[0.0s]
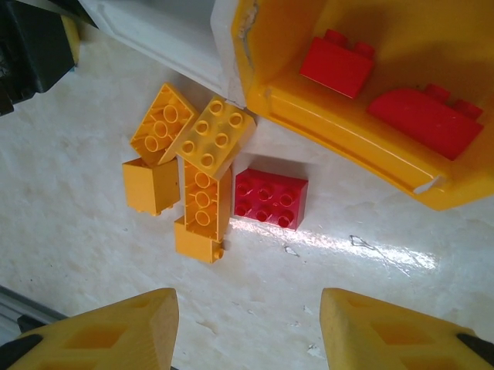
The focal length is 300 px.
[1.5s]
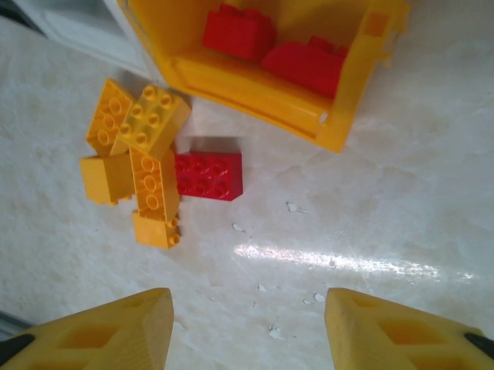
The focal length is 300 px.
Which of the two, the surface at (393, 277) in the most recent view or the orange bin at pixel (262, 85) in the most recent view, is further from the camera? the surface at (393, 277) in the most recent view
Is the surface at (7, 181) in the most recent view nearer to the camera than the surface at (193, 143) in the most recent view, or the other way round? the surface at (193, 143) in the most recent view
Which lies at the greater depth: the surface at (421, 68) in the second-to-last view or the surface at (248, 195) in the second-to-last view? the surface at (248, 195) in the second-to-last view
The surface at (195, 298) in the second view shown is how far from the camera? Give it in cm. approximately 28.9 cm
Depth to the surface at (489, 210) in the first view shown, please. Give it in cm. approximately 17.1 cm
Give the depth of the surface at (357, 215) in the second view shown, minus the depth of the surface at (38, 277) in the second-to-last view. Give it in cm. -24.3 cm
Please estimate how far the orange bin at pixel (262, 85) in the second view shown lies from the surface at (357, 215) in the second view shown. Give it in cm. approximately 10.4 cm
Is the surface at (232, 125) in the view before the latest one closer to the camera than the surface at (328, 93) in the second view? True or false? false
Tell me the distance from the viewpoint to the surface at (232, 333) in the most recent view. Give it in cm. approximately 28.0 cm
